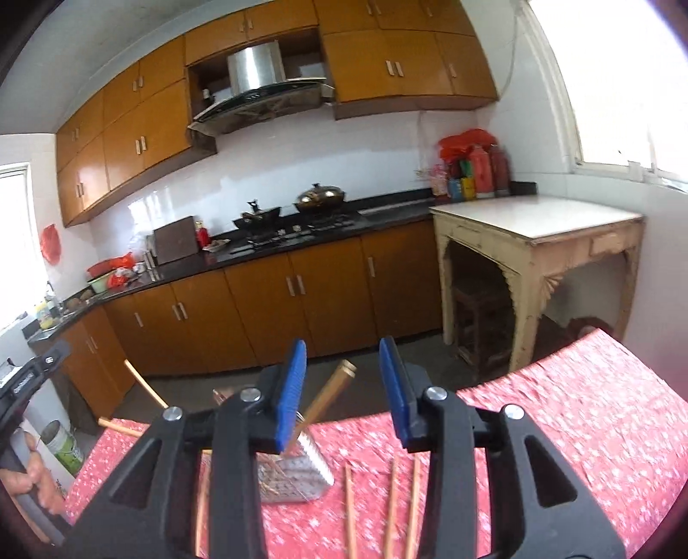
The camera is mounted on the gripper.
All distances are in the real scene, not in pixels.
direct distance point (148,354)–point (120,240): 107 centimetres
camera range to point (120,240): 168 centimetres
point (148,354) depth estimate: 143 centimetres
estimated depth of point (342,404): 115 centimetres
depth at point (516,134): 122 centimetres
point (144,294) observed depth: 128 centimetres
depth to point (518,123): 115 centimetres
